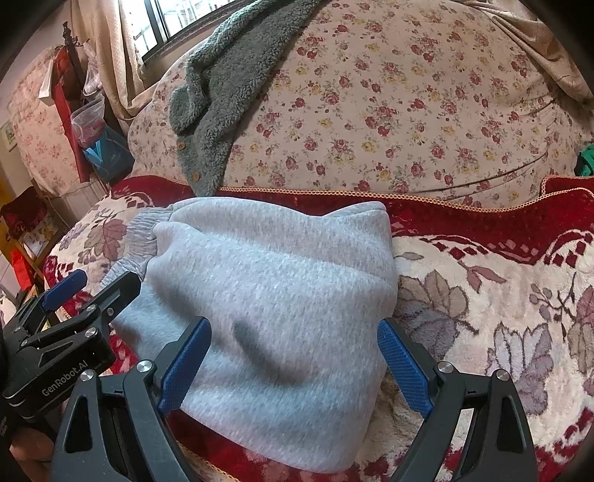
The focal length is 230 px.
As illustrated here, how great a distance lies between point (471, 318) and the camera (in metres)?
0.199

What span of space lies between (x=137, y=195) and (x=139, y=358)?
0.617 m

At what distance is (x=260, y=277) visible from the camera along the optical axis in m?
0.155

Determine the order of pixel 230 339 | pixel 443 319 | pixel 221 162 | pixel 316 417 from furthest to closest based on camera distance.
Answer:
pixel 221 162 → pixel 443 319 → pixel 230 339 → pixel 316 417

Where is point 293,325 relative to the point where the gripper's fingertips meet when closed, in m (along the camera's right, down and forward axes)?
(-0.001, 0.007, 0.007)

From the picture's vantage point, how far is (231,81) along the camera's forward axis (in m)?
0.416

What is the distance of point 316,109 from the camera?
0.411 m

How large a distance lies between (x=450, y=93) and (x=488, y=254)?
13.19 inches

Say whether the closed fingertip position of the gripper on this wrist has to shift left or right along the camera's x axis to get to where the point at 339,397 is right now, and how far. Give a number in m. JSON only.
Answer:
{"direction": "right", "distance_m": 0.027}

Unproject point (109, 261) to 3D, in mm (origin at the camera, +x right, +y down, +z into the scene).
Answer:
(-471, 17, 442)

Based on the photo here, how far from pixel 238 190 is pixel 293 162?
157mm

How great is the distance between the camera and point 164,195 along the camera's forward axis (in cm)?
58.9

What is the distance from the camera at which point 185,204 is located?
0.231m

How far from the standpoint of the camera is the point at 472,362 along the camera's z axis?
16.5 centimetres

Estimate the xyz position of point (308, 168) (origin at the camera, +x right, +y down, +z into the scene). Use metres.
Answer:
(0.031, -0.181, 0.453)

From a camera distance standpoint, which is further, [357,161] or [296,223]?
[357,161]

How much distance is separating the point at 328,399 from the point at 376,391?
4.3 cm

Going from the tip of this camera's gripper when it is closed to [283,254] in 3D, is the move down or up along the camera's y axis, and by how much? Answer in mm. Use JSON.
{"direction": "up", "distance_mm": 37}

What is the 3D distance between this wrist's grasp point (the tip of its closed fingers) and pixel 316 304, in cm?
2.0

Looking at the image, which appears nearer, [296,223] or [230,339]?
[230,339]

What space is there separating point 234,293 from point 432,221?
1.229ft

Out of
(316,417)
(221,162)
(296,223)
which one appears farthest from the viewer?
(221,162)

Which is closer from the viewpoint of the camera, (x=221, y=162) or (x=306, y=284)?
(x=306, y=284)

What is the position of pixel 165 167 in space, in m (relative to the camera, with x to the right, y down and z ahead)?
(-0.418, -0.285, 0.617)

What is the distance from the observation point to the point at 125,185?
62.4cm

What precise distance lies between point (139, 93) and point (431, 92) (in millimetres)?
1070

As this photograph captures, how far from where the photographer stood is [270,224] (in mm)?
188
